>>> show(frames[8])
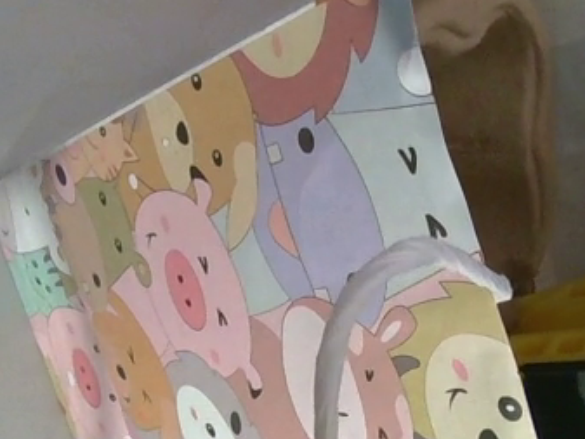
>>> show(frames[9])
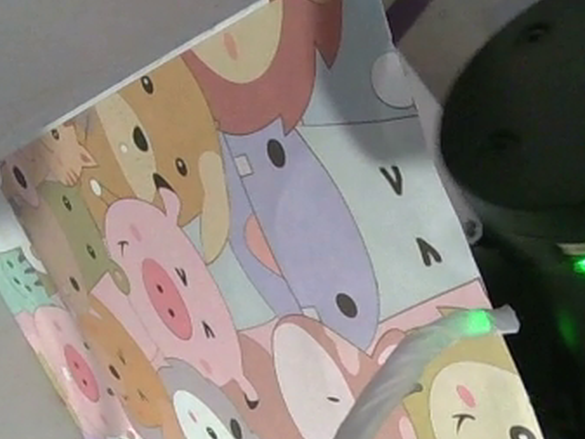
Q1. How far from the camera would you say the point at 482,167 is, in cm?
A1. Measured from the camera, the point at 482,167 is 10.9 cm away.

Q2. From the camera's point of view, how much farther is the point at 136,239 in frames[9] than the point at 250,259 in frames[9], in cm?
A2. Along the optical axis, the point at 136,239 in frames[9] is offset behind the point at 250,259 in frames[9] by 3.6 cm.

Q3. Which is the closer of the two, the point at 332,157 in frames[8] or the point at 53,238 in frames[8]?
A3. Of the two, the point at 332,157 in frames[8] and the point at 53,238 in frames[8], the one nearest the camera is the point at 332,157 in frames[8].

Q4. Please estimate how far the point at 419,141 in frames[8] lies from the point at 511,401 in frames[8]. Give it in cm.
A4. Going straight from the point at 419,141 in frames[8] to the point at 511,401 in frames[8] covers 5.4 cm.

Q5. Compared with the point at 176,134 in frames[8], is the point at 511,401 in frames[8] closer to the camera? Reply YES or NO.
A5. YES.

